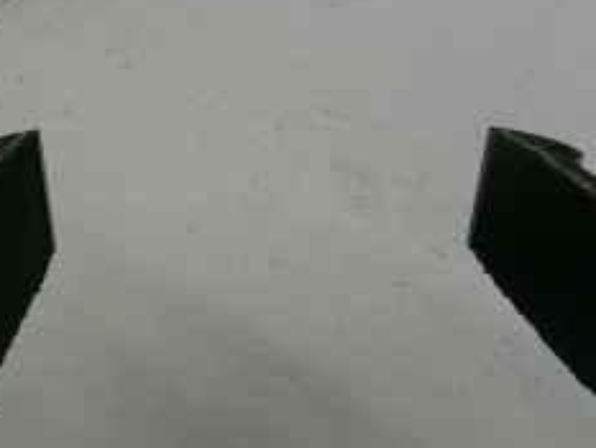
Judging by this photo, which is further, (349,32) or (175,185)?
(349,32)

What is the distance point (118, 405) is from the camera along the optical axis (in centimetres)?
14.1

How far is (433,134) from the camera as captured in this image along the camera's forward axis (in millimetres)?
204

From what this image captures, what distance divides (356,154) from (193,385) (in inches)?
3.77

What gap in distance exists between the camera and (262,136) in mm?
199

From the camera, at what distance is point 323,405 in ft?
0.48

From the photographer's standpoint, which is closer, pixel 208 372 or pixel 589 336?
pixel 589 336

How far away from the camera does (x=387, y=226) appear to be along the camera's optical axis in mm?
179

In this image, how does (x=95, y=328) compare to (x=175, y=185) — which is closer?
(x=95, y=328)

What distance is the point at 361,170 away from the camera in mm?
192

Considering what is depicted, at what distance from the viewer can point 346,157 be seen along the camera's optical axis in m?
0.20

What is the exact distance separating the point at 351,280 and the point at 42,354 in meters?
0.09

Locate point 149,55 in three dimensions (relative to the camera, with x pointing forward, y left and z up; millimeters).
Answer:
(224, 62, 71)

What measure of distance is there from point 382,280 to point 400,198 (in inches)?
1.25

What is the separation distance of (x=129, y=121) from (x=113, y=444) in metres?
0.12

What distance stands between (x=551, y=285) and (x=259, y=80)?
15.0 centimetres

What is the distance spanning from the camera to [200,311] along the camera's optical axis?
6.21 inches

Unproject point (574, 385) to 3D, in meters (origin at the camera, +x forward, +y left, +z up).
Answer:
(0.153, -0.068, -0.040)

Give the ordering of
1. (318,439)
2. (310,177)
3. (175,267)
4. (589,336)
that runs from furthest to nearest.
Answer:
(310,177) → (175,267) → (318,439) → (589,336)

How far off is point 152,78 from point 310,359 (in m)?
0.13

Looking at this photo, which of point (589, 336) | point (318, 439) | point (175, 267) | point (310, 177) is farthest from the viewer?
point (310, 177)

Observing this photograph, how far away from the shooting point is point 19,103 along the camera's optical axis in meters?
0.20

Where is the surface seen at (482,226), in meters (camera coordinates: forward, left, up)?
(0.112, -0.034, 0.000)
